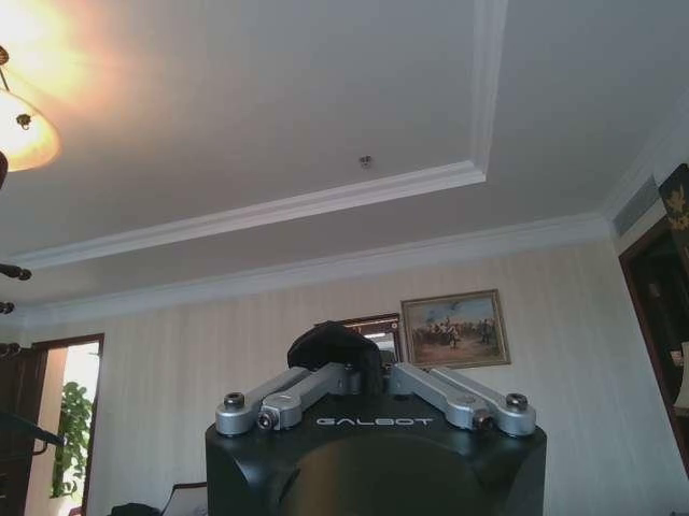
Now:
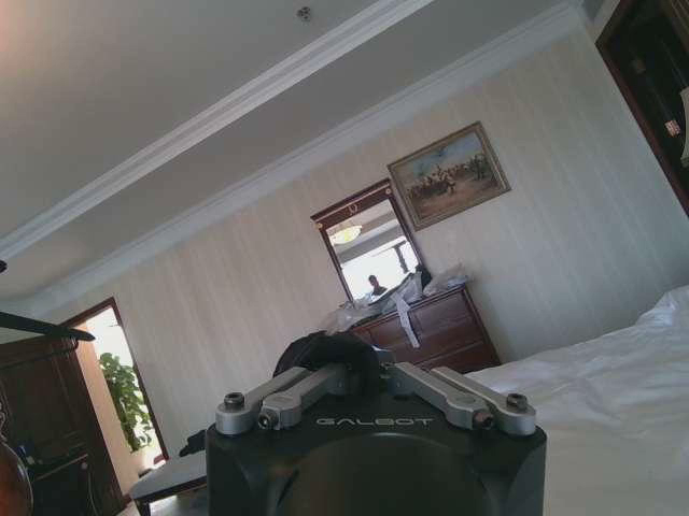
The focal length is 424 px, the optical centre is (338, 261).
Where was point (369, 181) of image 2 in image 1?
[380, 310]
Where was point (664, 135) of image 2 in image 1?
[668, 362]
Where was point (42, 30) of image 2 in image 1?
[143, 117]
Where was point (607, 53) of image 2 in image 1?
[628, 269]
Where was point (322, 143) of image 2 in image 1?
[348, 260]
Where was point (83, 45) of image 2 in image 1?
[170, 134]
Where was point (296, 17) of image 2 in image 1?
[358, 162]
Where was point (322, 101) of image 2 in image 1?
[359, 228]
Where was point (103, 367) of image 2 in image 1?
[65, 395]
